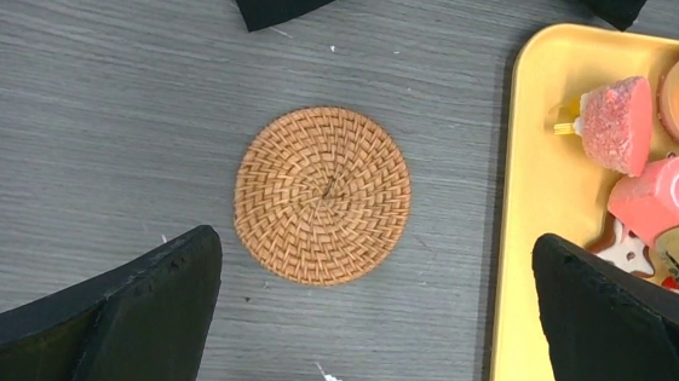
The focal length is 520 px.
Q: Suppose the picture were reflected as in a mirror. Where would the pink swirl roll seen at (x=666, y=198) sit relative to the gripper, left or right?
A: left
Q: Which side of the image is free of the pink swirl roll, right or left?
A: left
